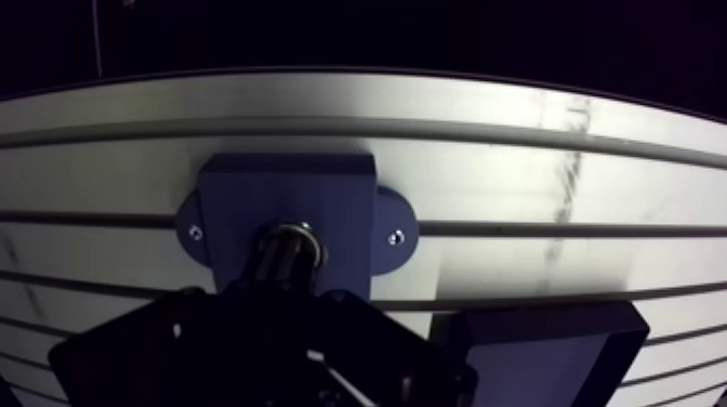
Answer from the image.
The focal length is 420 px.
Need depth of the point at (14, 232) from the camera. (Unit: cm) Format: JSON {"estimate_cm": 20.3}
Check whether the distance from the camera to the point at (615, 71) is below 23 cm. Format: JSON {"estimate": true}
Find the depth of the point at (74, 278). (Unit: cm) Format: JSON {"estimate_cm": 21.9}
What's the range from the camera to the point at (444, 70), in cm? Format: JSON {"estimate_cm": 17.1}
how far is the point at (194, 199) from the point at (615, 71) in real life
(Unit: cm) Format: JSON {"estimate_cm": 21.6}
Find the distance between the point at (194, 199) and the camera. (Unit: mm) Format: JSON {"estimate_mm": 186}
